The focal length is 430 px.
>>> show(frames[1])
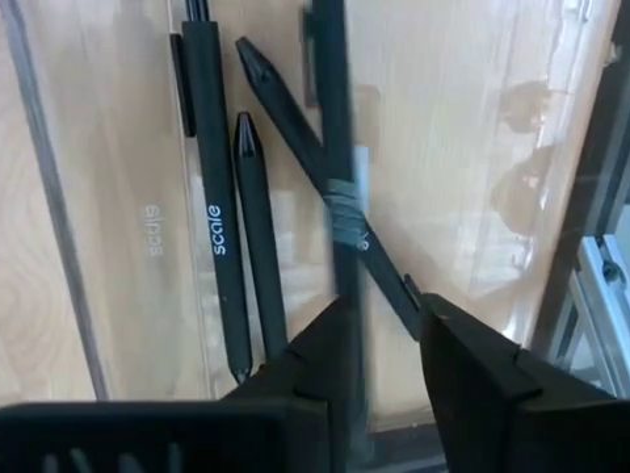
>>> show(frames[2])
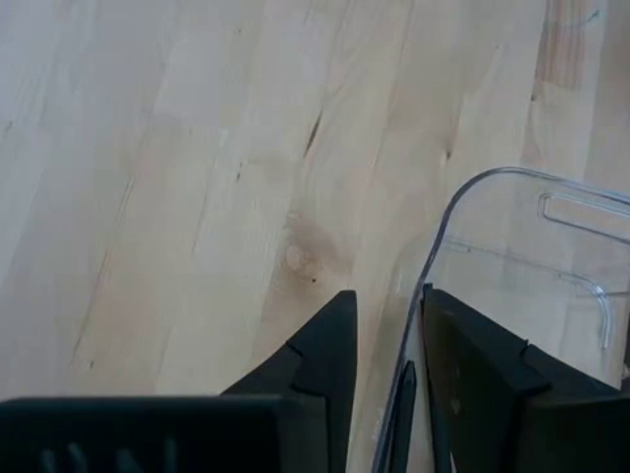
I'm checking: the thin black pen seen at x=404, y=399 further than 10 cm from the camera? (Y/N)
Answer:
Y
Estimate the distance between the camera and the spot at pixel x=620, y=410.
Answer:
around 3.5 cm
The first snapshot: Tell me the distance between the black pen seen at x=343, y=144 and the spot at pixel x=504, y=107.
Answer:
around 6.8 cm
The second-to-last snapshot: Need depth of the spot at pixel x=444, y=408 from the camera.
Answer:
around 7.9 cm
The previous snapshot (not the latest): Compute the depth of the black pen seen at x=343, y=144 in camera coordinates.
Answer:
around 15.2 cm
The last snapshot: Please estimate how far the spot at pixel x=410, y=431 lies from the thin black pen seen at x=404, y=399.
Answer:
around 1.9 cm
